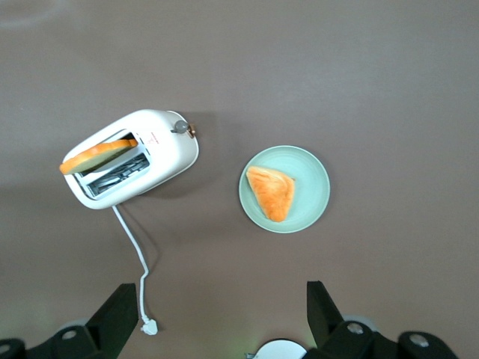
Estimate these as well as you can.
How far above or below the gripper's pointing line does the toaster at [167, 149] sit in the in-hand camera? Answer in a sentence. Moving 0.060 m up aligns it.
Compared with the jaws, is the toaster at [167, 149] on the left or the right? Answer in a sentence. I'm going with left.
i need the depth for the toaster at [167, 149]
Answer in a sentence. The depth is 0.515 m.
